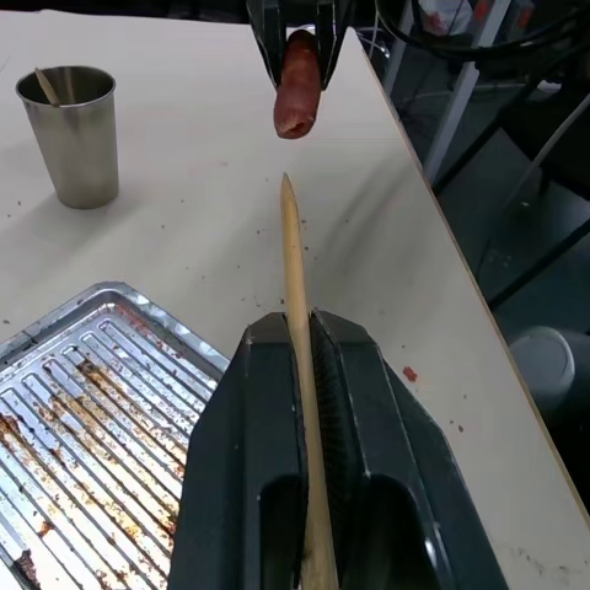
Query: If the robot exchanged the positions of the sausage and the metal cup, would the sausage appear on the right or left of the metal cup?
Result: left
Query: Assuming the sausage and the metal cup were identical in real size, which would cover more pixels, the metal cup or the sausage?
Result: the sausage
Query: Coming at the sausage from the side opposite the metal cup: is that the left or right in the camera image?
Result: right
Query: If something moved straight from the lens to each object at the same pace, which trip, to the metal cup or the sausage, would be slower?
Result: the metal cup
